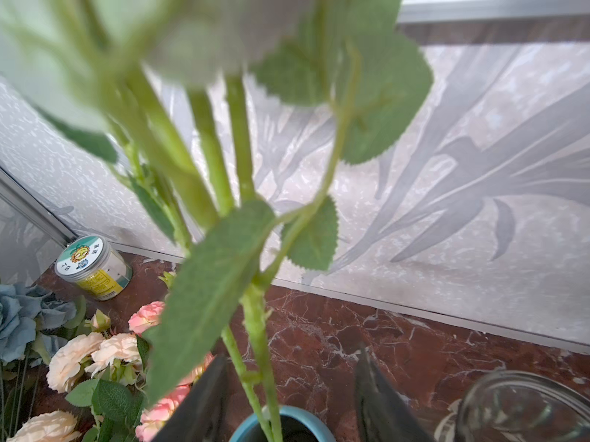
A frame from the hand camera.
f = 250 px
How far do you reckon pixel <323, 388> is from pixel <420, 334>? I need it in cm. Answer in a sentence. Pixel <323, 388> and pixel <420, 334> are 16.6 cm apart.
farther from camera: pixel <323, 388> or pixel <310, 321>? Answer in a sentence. Looking at pixel <323, 388> and pixel <310, 321>, the one further back is pixel <310, 321>.
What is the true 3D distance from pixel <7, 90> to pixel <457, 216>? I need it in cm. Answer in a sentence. Pixel <7, 90> and pixel <457, 216> are 58.6 cm apart.
